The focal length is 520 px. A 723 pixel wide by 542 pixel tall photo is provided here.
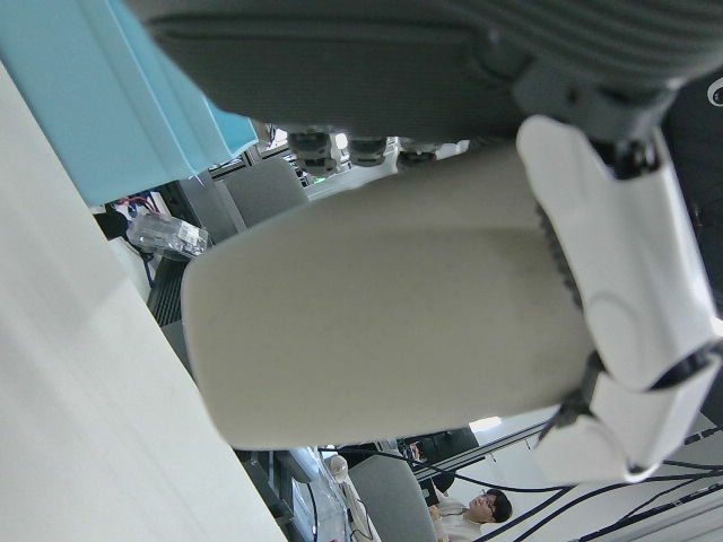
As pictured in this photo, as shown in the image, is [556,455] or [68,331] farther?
[68,331]

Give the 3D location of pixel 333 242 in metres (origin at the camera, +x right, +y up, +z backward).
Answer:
(-0.006, 0.006, -0.113)

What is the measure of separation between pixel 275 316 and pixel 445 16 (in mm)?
69

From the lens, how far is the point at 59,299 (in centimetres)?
32.7

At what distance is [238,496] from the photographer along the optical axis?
47.1 centimetres

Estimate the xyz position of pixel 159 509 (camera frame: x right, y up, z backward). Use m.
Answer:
(-0.135, -0.160, -0.345)

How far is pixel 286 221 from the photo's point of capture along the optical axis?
123 millimetres

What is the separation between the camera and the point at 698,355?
0.08m

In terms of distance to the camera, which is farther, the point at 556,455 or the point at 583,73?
the point at 556,455

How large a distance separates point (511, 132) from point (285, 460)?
0.63m

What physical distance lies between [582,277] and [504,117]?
3.0 centimetres

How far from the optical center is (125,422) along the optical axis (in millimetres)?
346

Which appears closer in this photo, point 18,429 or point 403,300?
point 403,300

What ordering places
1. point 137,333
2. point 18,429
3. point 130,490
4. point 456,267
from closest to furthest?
point 456,267
point 18,429
point 130,490
point 137,333

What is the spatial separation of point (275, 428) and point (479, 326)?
0.05m

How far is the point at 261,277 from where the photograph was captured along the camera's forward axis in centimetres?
11.6

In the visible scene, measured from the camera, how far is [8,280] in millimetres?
290

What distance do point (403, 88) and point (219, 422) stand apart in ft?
0.28

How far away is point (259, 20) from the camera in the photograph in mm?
72

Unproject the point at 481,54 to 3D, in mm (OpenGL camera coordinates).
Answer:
(17, 31, -75)

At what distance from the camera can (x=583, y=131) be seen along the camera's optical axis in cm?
7.2

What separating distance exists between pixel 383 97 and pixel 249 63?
0.02m

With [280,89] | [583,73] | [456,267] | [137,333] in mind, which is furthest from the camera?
[137,333]
